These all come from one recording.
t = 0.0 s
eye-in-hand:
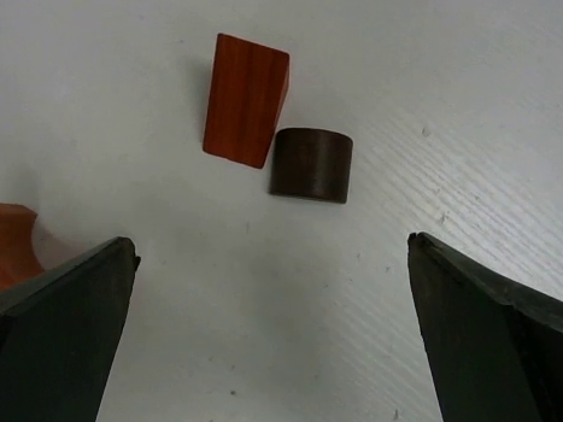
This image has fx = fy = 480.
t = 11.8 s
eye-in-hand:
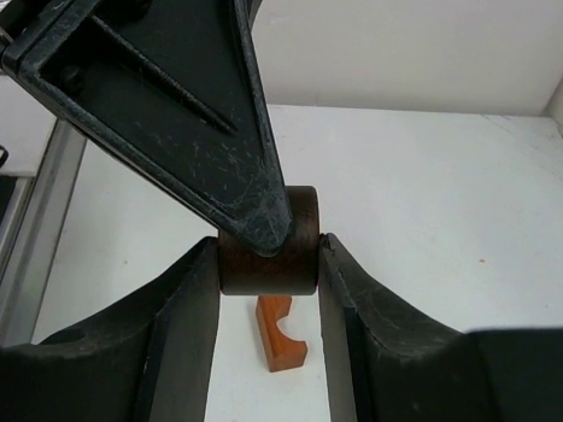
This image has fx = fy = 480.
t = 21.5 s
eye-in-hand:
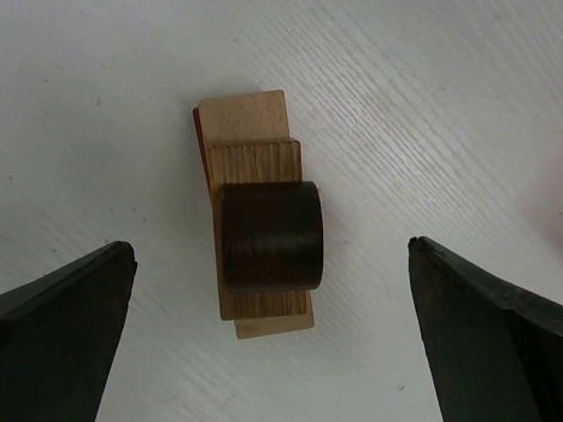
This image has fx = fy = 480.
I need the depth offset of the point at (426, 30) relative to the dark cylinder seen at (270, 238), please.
Roughly 5 cm.

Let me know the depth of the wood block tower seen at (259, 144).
Roughly 15 cm.

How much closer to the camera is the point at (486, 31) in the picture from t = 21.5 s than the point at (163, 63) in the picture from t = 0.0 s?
3 cm.

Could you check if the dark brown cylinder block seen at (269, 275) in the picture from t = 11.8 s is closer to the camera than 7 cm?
Nope.

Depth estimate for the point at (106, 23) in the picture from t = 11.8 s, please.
Roughly 12 cm.

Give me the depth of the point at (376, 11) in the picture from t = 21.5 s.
Roughly 18 cm.

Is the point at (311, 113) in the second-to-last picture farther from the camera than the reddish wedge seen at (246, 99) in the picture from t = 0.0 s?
Yep.

